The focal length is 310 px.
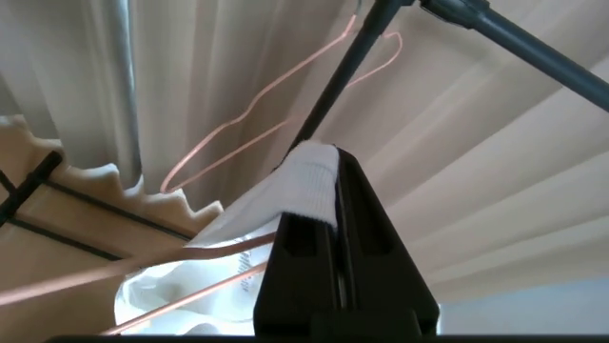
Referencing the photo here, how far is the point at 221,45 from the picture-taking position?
2.008 feet

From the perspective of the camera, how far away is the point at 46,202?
1116 mm

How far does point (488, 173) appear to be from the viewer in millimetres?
714

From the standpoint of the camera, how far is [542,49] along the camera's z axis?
0.876 ft

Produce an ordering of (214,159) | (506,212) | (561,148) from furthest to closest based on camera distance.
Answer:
(214,159), (506,212), (561,148)

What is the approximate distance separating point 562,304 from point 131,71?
139.3 centimetres

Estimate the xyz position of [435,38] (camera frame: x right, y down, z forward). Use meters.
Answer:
(0.218, -0.221, 0.509)

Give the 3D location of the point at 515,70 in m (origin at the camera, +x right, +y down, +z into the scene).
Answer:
(0.357, -0.172, 0.517)

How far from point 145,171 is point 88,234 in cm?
32.9

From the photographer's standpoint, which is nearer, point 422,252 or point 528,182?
point 528,182

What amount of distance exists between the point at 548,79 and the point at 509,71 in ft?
0.196

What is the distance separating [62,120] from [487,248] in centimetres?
139.6

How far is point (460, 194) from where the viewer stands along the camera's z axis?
80.3 cm

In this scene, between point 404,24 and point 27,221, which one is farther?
point 27,221

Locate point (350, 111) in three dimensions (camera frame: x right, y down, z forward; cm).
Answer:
(11.0, -14.0, 72.3)

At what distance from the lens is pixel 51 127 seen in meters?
1.110

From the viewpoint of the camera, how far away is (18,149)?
116.6 cm

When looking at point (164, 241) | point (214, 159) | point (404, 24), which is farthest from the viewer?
point (164, 241)

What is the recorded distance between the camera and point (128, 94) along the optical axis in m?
0.813

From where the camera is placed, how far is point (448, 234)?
0.969 metres

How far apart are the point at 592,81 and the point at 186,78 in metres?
0.740

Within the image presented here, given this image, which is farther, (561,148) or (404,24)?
(561,148)

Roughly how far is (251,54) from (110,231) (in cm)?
91.6
